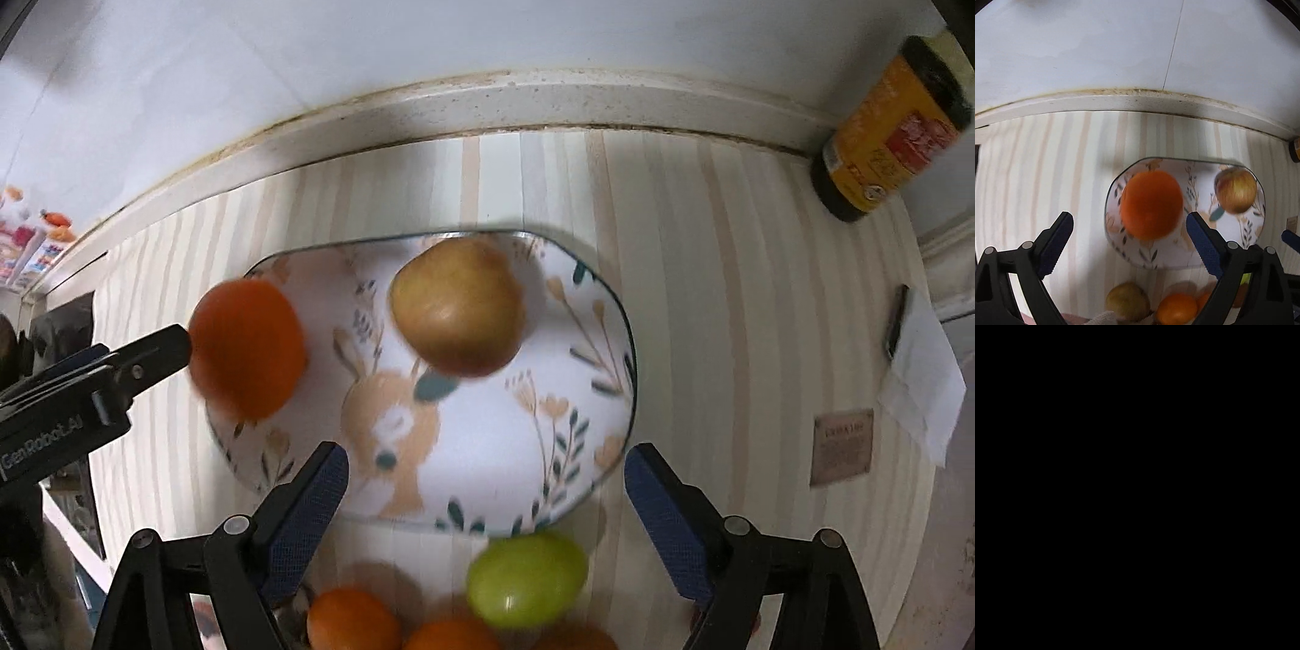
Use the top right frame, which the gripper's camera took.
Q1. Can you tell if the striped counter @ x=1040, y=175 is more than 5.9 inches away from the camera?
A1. yes

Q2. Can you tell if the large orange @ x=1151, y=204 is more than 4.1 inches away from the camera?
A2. yes

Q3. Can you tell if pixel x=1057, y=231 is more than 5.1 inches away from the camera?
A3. no

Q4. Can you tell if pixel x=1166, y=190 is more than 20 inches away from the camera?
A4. no

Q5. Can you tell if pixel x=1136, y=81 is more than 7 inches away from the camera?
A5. yes

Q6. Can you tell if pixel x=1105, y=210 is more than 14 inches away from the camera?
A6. no

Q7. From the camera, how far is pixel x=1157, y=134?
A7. I'd say 10.1 inches.

